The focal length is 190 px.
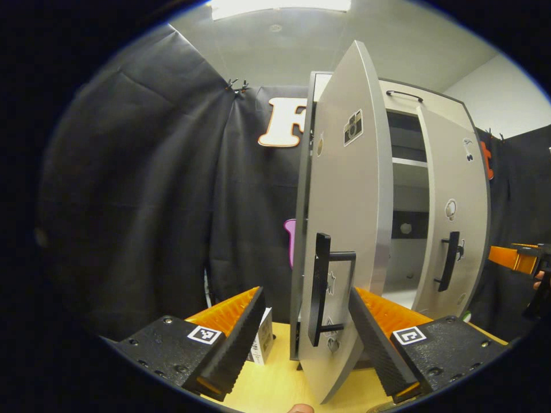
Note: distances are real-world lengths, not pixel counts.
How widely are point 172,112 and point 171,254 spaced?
1.674 ft

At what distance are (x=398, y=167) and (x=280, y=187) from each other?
0.451 m

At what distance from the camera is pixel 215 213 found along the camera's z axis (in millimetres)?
699

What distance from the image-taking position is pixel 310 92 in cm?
39.9

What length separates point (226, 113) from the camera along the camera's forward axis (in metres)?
0.746

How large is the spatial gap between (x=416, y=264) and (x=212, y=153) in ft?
3.108

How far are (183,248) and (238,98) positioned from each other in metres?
0.840

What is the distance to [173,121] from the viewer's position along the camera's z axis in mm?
469

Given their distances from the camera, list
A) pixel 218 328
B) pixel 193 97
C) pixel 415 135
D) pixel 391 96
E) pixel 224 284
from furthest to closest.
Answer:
pixel 224 284 > pixel 193 97 > pixel 415 135 > pixel 391 96 > pixel 218 328

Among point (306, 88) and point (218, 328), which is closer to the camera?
point (218, 328)

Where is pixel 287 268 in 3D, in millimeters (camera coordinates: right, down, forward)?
(43, 286, 711)

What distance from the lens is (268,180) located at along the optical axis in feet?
2.427

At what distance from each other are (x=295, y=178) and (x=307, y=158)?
1.147ft

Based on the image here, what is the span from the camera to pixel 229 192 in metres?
0.729

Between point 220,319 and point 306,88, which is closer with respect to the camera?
point 220,319

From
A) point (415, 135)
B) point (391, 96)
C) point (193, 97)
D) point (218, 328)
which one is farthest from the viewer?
point (193, 97)

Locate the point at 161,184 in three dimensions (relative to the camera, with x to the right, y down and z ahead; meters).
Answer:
(-0.343, -0.072, 0.467)

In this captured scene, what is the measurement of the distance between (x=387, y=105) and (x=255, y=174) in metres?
0.567

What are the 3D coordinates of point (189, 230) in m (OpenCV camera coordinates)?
(-0.300, 0.089, 0.581)

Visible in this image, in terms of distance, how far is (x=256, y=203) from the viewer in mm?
746

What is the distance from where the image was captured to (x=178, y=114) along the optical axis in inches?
18.96

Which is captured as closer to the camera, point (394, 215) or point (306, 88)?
point (394, 215)

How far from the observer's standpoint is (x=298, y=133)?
713 millimetres
